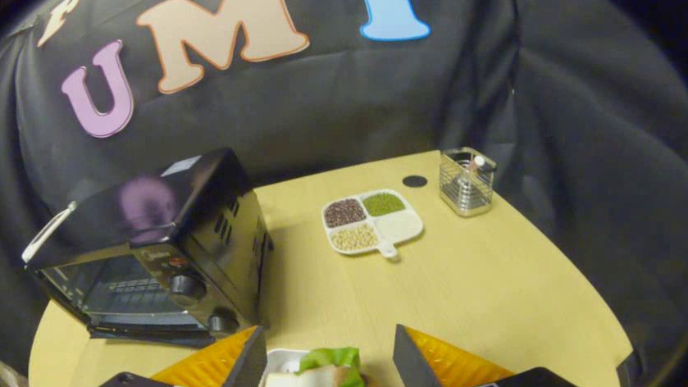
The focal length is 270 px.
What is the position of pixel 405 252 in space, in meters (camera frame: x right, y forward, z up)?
(0.094, 0.389, -0.100)

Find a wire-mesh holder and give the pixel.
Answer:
[467,181]

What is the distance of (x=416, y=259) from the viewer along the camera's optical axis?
373 mm

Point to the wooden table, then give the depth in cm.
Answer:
[485,304], 28.2 cm

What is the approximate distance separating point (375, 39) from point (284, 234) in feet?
1.774

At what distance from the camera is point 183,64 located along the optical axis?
498 millimetres

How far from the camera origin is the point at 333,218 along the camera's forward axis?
1.541 ft

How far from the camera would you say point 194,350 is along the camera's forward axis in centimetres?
25.1

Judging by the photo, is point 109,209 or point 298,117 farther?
point 298,117

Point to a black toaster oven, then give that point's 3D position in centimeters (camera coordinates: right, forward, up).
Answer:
(161, 256), at (-14.8, 17.5, -5.3)

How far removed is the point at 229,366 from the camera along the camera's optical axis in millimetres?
82

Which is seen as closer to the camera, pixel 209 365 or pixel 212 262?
pixel 209 365

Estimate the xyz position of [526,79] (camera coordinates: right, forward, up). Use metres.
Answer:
(0.551, 0.604, 0.422)

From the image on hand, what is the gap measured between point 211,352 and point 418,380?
0.096 m

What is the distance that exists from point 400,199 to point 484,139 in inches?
18.30

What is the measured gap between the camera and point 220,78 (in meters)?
0.546

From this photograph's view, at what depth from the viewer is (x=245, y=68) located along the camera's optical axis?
0.544 meters

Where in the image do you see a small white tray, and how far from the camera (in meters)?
[279, 363], 0.216 meters

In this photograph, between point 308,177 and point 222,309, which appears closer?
point 222,309

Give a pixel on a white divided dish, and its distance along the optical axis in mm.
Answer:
[373, 223], 441 mm

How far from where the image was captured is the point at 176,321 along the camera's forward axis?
259 millimetres

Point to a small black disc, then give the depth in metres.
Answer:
[414,181], 0.583 metres

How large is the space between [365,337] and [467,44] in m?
0.780
